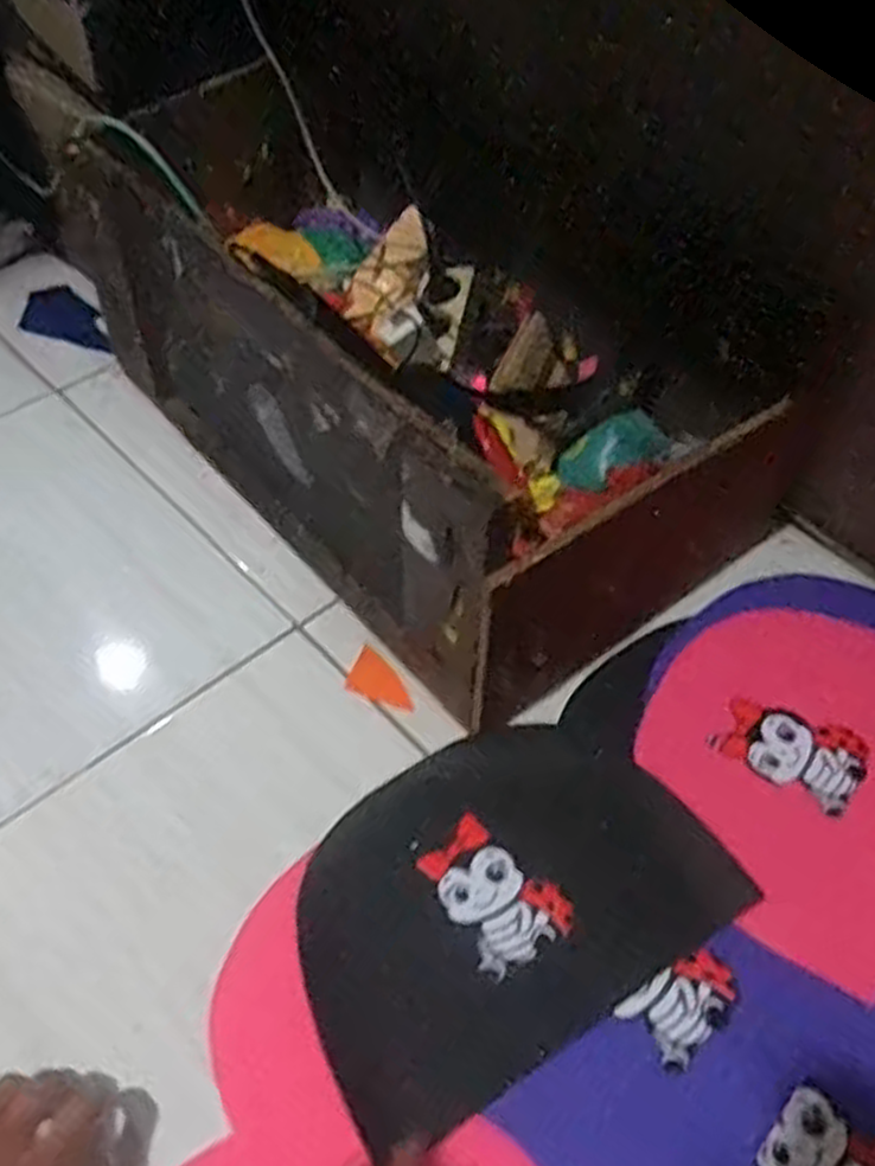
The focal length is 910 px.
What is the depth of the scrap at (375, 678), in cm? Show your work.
Endpoints: (348, 672), (413, 708)
True span ≈ 5.8 cm
Span in the image = sqrt((413 - 348)^2 + (708 - 672)^2) = 74 px
Depth = focal length * true span / span in the image = 910 * 5.8 / 74 = 71.3 cm
